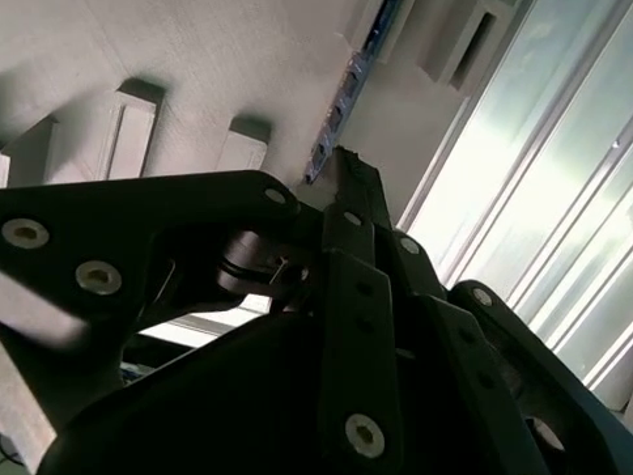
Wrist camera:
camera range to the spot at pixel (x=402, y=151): 23.4 cm
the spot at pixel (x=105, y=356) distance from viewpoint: 7.6 cm
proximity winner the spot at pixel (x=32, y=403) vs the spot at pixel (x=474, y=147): the spot at pixel (x=32, y=403)
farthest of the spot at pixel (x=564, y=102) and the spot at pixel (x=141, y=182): the spot at pixel (x=564, y=102)
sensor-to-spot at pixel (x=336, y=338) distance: 8.1 cm
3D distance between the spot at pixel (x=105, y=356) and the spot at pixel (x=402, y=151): 18.2 cm
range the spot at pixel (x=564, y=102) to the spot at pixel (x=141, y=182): 20.0 cm
